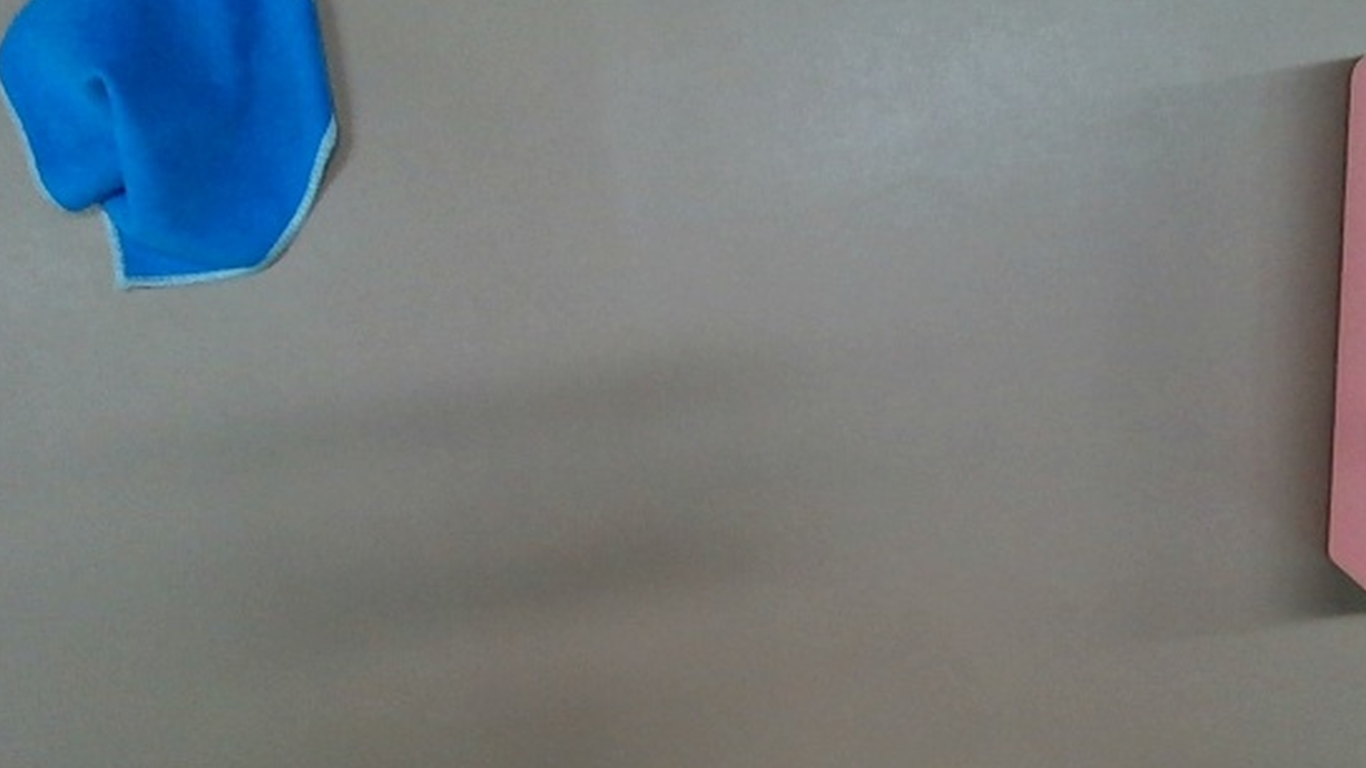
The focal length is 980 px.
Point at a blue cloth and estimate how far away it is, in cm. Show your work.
Location: (164, 79)
Endpoints: (19, 124), (324, 63)
Size in the image = √((324 - 19)² + (124 - 63)²) = 311 px
Real size ≈ 16.3 cm
Depth = focal length × real size / size in the image = 980 × 16.3 / 311 = 51.4 cm
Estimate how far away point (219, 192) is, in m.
0.532
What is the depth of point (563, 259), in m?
0.566
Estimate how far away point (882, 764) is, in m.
0.649
